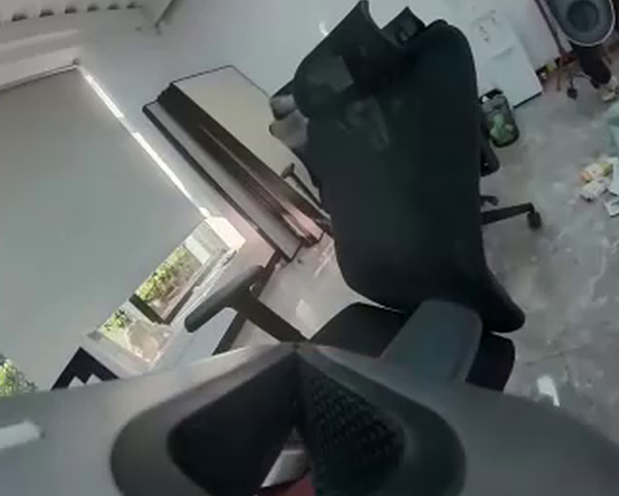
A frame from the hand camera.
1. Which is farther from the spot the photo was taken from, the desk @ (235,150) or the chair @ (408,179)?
The desk.
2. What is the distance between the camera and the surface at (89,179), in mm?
1807 millimeters.
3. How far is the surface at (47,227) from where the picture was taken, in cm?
152.4 centimeters.
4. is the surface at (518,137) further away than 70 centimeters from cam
Yes.
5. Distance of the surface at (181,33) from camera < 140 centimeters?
No.
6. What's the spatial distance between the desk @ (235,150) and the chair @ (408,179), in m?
1.926 meters.
